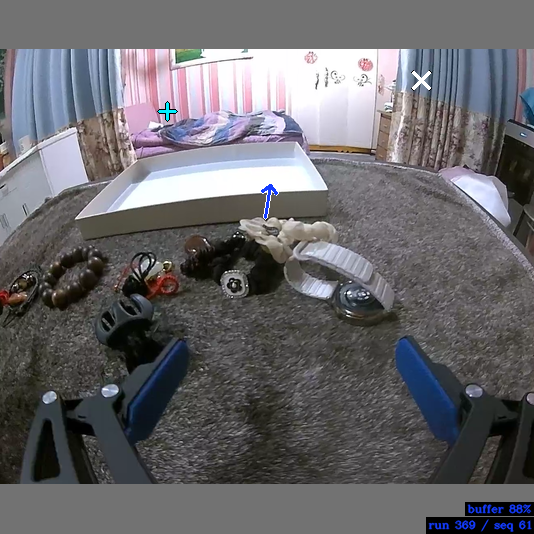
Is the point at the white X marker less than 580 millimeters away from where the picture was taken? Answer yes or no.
no
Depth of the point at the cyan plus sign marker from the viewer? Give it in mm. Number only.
3393
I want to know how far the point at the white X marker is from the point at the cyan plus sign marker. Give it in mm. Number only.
3820
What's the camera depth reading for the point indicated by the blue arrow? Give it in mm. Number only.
360
